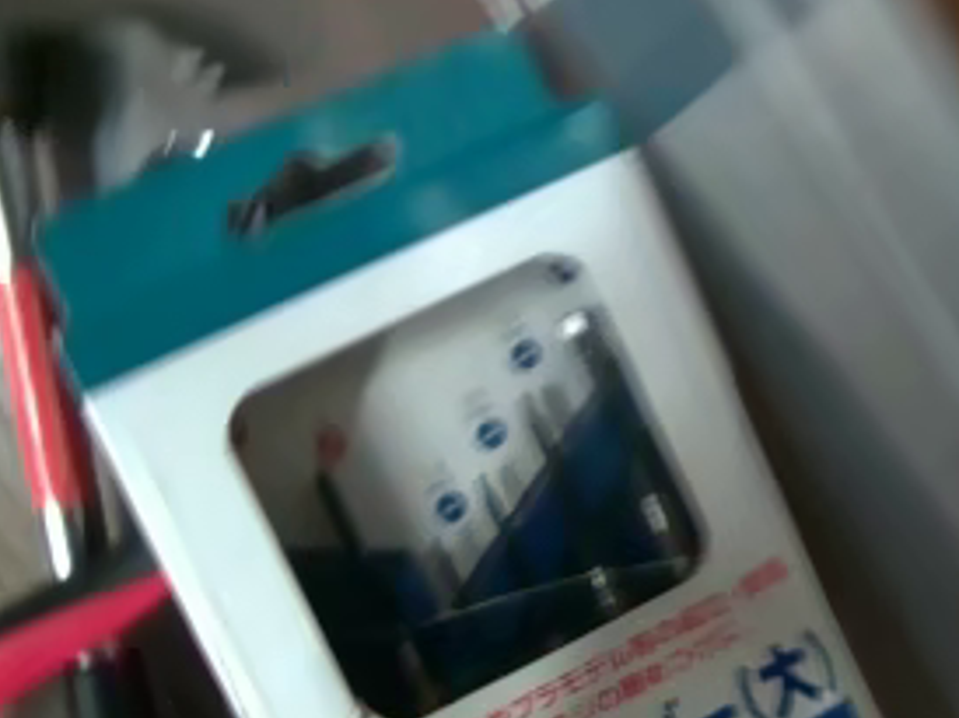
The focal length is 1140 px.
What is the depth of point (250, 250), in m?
0.14
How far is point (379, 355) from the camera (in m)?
0.14
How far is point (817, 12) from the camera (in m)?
0.17
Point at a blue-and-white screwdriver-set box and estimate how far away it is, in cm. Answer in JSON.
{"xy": [393, 359], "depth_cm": 14.2}
